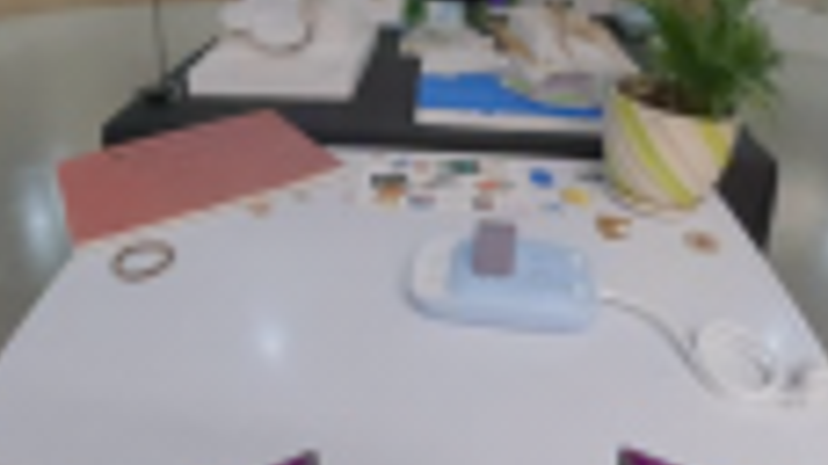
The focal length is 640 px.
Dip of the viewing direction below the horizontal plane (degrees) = 30
